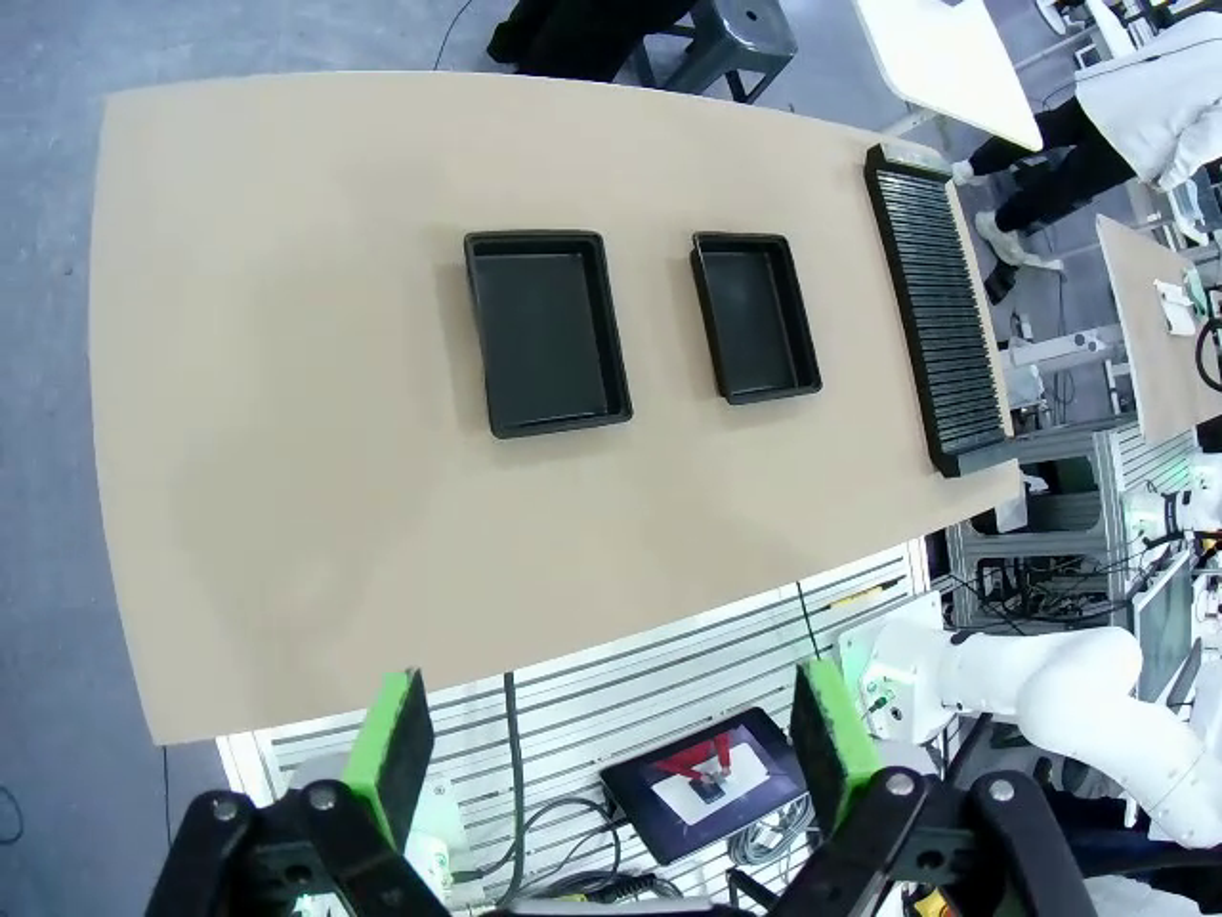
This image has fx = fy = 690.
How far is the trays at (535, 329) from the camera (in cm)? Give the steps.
Physical size ≈ 13.1 cm
Endpoints: (480, 338), (616, 318)
Apparent size = √((616 − 480)² + (338 − 318)²) = 137 px
Depth = focal length × physical size ÷ apparent size = 690 × 13.1 ÷ 137 = 66.0 cm
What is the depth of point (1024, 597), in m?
1.962
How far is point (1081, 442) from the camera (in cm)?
158.3
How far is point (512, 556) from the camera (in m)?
0.612
